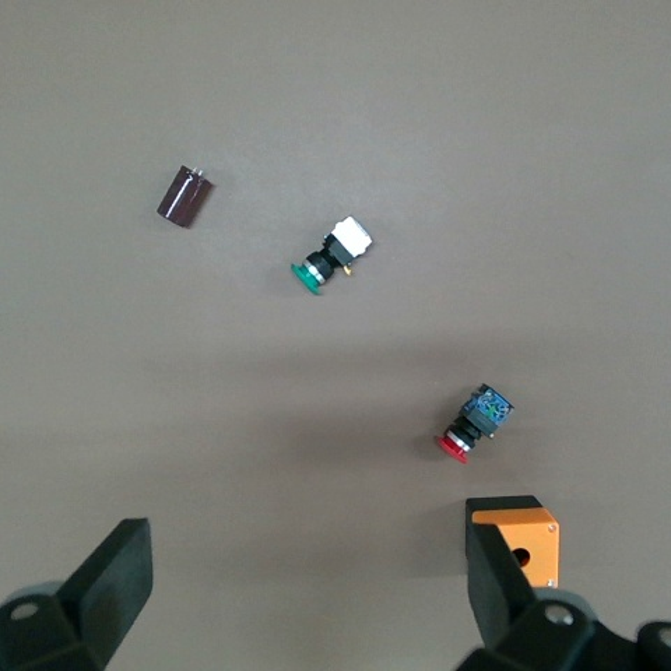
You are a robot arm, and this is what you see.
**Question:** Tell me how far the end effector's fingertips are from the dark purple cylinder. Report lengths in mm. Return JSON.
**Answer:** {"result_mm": 421}

